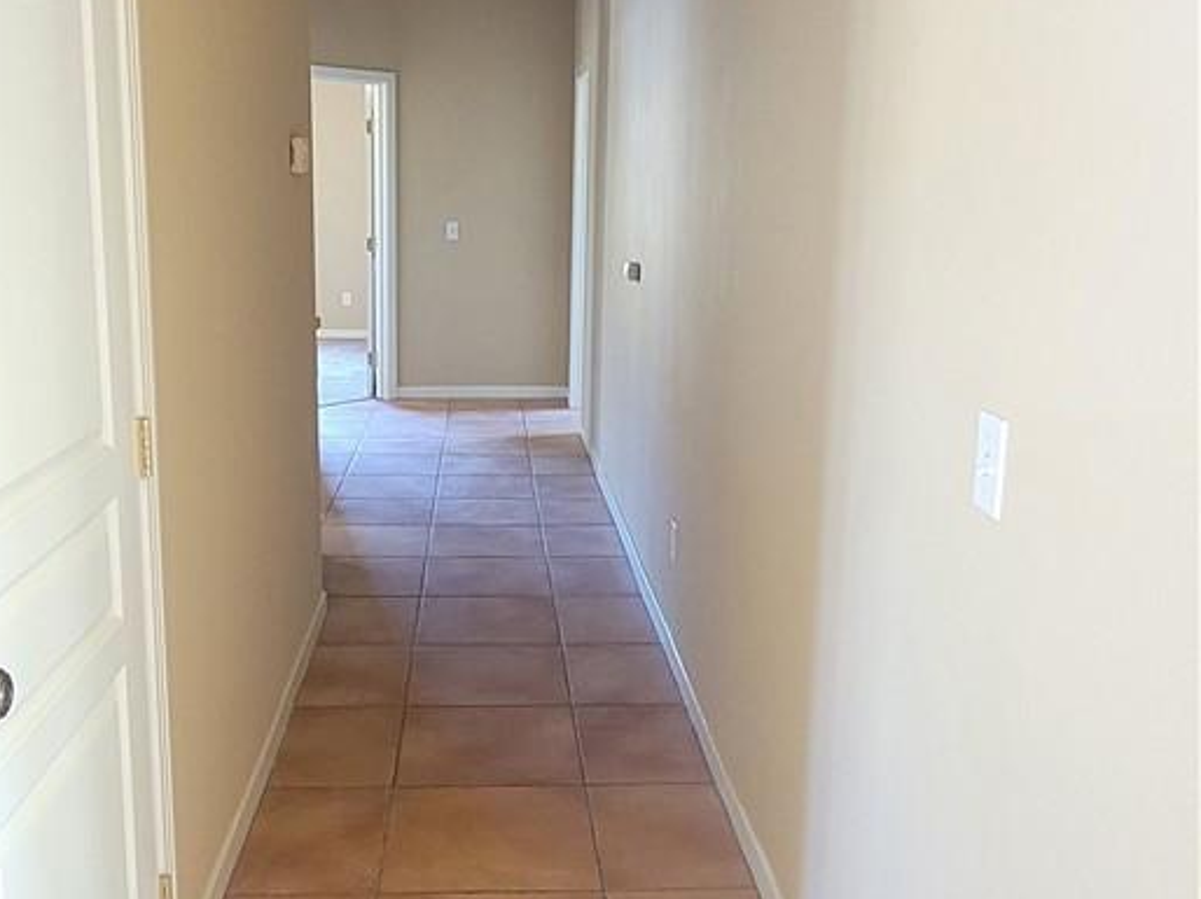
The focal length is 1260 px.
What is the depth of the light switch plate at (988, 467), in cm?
135.1
